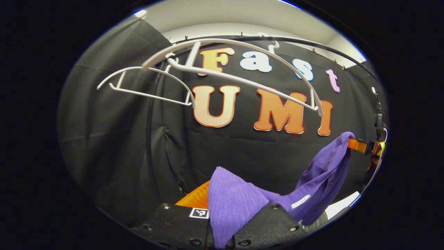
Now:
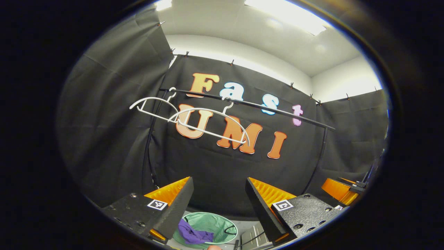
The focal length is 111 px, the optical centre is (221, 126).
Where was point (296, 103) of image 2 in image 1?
[327, 68]
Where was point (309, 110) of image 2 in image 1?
[340, 75]
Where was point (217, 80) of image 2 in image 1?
[231, 52]
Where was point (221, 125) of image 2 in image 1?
[254, 102]
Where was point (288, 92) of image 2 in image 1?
[315, 57]
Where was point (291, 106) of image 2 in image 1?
[324, 71]
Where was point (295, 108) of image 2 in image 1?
[329, 73]
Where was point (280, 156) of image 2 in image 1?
[330, 132]
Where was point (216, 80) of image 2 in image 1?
[231, 52]
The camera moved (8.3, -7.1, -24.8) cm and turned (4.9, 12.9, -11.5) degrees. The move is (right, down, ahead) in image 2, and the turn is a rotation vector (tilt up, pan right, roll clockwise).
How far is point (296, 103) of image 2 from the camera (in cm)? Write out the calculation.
In image 1: (327, 68)
Lens distortion: too large to triangulate
Depth by eye ≈ 95.6 cm
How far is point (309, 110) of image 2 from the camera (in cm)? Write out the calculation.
In image 1: (340, 75)
Lens distortion: too large to triangulate
Depth by eye ≈ 90.8 cm
